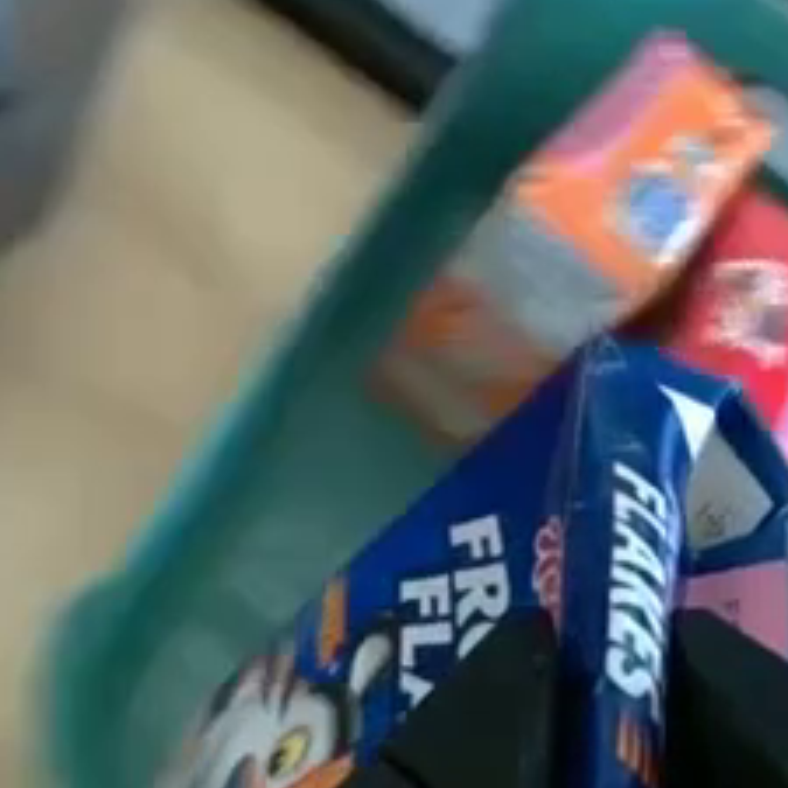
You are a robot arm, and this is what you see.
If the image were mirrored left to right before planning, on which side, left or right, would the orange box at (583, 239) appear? left
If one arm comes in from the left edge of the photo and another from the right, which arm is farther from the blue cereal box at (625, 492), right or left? left
